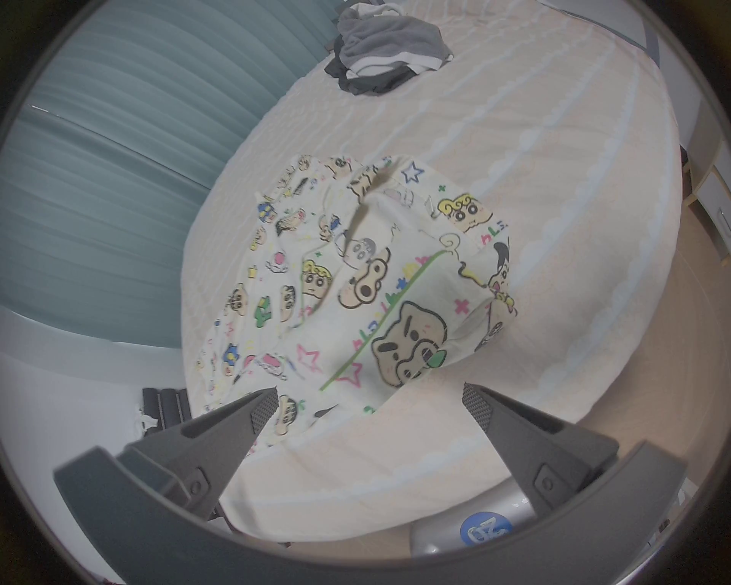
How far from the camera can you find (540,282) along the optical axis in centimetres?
11.9

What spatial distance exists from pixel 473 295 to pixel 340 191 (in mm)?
187

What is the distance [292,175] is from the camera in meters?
0.333

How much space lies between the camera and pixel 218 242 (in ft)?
1.660

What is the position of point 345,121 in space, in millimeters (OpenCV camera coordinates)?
(-36, -321, 297)

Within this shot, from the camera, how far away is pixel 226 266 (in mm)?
420

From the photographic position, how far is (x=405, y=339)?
11.6 cm

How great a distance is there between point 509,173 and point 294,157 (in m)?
0.376

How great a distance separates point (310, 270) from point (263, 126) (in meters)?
0.926

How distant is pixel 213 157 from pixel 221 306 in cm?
123.1

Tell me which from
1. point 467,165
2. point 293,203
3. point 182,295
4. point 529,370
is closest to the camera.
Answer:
point 529,370

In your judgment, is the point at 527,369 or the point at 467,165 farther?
the point at 467,165

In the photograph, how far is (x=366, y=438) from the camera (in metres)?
0.161

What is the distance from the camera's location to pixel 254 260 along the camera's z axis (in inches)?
12.73

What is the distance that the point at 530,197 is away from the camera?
5.13 inches

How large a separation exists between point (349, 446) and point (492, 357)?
15.8 centimetres

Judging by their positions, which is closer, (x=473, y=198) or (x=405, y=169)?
(x=473, y=198)

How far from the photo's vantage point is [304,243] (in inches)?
9.81

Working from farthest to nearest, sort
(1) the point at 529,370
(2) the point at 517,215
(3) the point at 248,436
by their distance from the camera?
(2) the point at 517,215 > (1) the point at 529,370 > (3) the point at 248,436

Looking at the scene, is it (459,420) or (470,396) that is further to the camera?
(459,420)

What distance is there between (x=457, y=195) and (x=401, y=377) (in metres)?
0.163

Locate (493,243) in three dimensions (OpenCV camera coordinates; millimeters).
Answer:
(97, -37, 131)

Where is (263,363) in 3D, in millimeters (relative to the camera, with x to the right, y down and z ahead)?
(-137, 95, 240)
